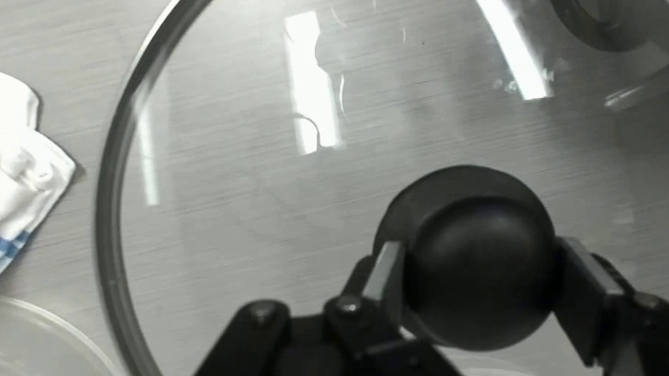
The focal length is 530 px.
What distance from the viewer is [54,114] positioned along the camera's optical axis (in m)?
0.402

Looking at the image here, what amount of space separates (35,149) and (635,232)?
1.455ft

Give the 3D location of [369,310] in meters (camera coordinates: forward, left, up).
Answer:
(0.121, -0.008, -0.028)

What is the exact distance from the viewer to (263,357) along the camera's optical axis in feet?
0.342

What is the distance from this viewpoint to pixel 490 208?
0.498 ft

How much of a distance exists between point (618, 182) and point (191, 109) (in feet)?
1.052

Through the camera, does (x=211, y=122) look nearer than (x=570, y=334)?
No

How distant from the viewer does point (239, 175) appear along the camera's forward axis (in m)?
0.404

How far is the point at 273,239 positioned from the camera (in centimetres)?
41.2

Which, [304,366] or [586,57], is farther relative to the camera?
[586,57]

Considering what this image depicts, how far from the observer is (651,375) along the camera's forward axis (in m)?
0.089

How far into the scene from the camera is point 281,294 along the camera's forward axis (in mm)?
420

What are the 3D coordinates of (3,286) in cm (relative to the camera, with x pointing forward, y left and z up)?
(42.5, 25.1, -7.5)

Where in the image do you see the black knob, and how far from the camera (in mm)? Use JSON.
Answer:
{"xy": [484, 294], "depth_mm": 149}

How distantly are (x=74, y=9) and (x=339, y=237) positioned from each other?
0.243 meters

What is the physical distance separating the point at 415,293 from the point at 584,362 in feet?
0.162

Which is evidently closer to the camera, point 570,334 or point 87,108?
point 570,334

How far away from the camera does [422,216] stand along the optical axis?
6.28 inches
